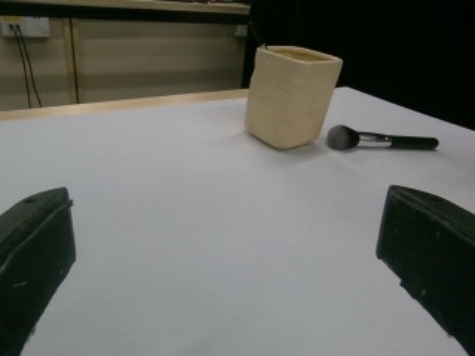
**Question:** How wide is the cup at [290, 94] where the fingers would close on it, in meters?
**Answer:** 0.097 m, roughly.

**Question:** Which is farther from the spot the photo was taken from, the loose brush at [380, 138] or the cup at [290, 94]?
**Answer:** Farther: the loose brush

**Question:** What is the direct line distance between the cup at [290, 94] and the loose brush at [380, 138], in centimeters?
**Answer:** ~16.3 cm

